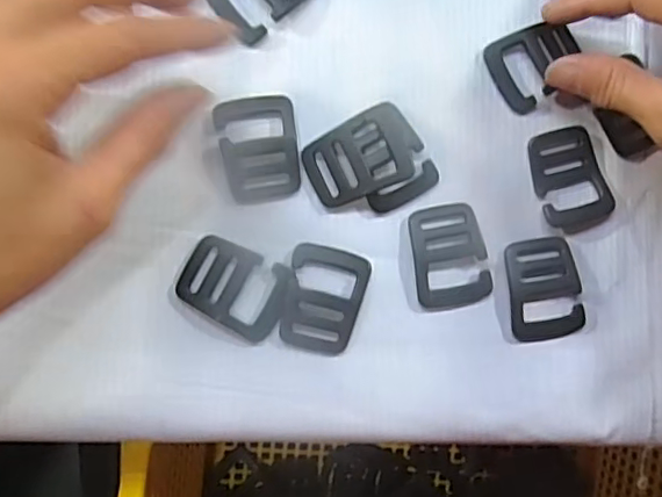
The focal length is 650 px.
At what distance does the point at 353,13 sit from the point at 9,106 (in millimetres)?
157

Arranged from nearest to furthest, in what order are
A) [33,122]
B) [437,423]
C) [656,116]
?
[33,122] < [656,116] < [437,423]

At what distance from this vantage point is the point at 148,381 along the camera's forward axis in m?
0.266

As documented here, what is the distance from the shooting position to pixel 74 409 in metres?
0.263

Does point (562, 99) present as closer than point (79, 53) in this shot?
No

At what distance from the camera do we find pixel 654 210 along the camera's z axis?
28.6 cm

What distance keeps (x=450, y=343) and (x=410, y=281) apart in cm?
3.2

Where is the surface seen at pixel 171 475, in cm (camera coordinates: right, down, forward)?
(-8.3, 11.8, 34.3)

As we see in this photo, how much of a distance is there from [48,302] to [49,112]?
10.2 centimetres

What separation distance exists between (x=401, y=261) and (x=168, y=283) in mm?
97

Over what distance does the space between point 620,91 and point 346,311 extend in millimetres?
144

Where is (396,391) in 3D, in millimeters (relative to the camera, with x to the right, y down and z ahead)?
(28, 60, 271)

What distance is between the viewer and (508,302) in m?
0.278

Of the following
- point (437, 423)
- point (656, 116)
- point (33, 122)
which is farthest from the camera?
point (437, 423)

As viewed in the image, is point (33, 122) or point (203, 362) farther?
point (203, 362)

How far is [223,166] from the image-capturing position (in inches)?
10.73

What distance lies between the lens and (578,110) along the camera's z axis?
0.287 metres

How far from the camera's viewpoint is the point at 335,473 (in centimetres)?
41.1

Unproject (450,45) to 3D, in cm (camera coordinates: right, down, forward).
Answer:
(5.3, -9.1, 28.8)

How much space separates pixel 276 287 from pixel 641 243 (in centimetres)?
16.5

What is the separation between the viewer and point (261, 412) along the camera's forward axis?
0.269 meters

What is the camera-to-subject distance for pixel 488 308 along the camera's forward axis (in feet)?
0.914

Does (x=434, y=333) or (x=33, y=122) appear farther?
(x=434, y=333)
